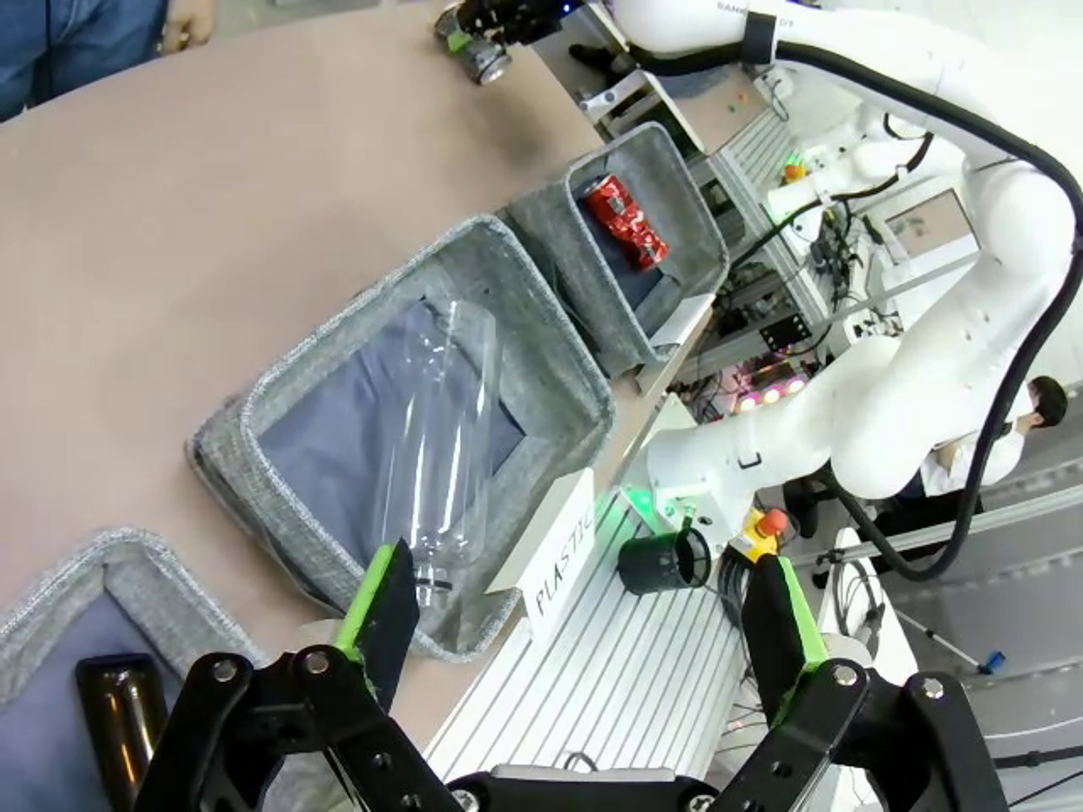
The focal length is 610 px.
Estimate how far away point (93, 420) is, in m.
0.33
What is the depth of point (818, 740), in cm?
7.8
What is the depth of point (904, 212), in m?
2.17
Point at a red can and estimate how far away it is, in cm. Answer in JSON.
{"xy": [606, 195], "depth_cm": 72.0}
